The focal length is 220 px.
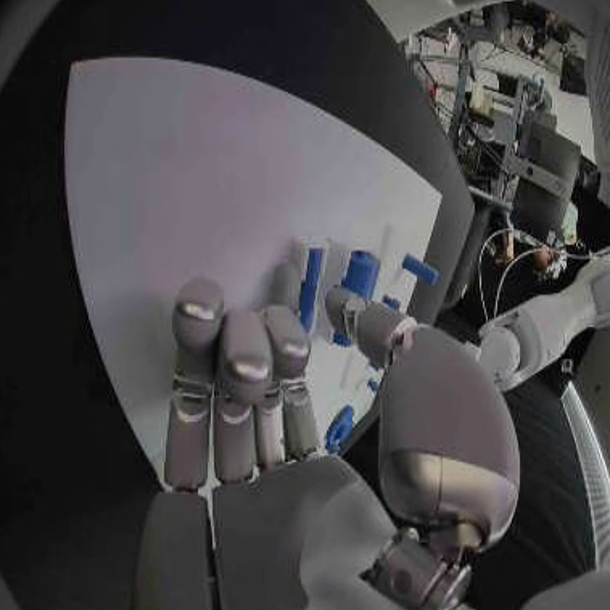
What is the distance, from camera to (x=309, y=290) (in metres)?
0.141

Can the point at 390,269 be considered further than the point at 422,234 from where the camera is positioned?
No

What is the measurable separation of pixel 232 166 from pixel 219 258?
3.8 centimetres

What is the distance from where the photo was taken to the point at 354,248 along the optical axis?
0.181m

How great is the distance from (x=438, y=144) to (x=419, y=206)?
7.8 centimetres

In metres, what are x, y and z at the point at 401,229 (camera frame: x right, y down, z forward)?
(0.109, -0.071, 0.227)

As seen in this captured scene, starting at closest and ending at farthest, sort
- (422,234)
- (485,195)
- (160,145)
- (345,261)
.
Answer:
(160,145), (345,261), (422,234), (485,195)

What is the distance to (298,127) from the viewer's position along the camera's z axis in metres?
0.109

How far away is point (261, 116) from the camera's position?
0.094 m

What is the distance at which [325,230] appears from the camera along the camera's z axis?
152 millimetres

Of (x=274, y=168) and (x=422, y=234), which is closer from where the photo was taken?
(x=274, y=168)

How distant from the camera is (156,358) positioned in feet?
0.330

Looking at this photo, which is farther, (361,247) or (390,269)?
(390,269)

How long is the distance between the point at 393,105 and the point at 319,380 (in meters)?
0.228

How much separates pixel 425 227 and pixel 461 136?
1.151 metres

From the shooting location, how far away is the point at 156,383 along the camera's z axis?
10.4 cm

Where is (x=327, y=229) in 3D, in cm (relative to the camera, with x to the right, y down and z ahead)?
(1.6, -4.4, 15.3)

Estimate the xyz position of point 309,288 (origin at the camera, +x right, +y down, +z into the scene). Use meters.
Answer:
(0.003, -0.008, 0.140)

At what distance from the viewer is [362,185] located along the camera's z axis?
0.159 m

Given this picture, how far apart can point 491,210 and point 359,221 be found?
141.5 cm

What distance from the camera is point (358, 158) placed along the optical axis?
5.74 inches

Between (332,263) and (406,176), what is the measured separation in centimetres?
12.0

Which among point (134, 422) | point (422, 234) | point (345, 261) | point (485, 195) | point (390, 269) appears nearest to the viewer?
point (134, 422)
